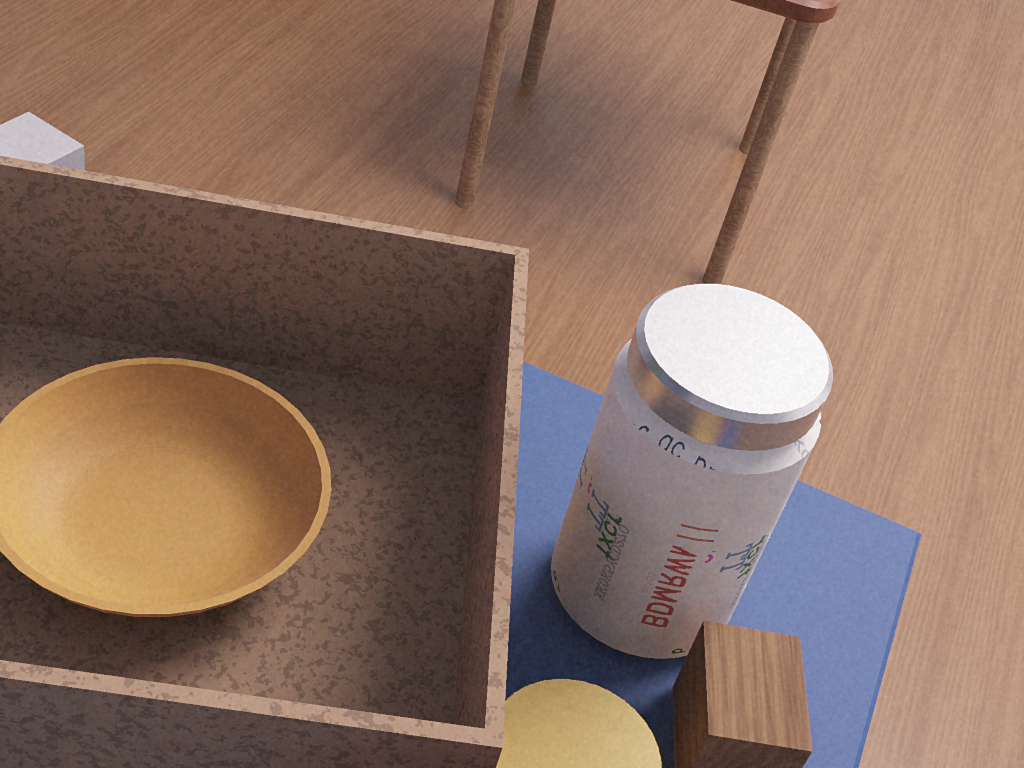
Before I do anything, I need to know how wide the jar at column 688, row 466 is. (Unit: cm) 6.1 cm
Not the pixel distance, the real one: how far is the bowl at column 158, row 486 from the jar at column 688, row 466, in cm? 18.4 cm
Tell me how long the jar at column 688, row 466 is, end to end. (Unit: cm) 12.4 cm
